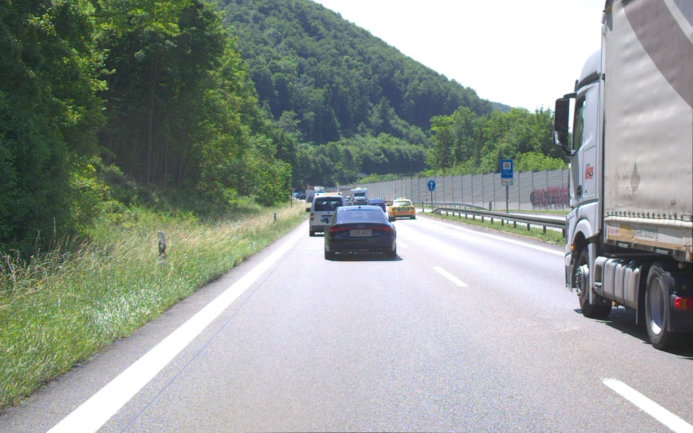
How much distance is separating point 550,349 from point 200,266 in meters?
9.77

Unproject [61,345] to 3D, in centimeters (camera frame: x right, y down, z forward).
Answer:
(-244, 114, 1068)

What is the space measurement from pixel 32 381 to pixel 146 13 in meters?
63.4

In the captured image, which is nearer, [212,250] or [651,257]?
[651,257]

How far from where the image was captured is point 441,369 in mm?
11261

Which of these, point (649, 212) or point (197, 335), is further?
point (197, 335)

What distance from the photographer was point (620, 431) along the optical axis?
828cm

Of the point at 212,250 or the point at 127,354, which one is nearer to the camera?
the point at 127,354

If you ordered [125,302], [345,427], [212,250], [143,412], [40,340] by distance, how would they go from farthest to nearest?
1. [212,250]
2. [125,302]
3. [40,340]
4. [143,412]
5. [345,427]

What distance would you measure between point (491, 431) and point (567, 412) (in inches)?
33.4

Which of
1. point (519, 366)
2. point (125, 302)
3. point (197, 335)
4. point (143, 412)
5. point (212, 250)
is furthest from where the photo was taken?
point (212, 250)

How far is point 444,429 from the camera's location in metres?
8.32

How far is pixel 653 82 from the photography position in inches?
512

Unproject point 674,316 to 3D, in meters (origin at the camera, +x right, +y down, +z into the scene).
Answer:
(3.29, 1.04, 12.35)

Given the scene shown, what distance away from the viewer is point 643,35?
44.0 ft

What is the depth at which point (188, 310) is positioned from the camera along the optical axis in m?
17.3

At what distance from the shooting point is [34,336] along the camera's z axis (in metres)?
10.6

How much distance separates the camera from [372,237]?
1227 inches

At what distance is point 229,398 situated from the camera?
965cm

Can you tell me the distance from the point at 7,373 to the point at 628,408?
4.58 m

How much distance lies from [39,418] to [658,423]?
170 inches

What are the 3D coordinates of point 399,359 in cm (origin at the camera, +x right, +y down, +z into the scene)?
(53, 140, 1185)

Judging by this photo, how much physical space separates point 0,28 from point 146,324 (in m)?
9.79
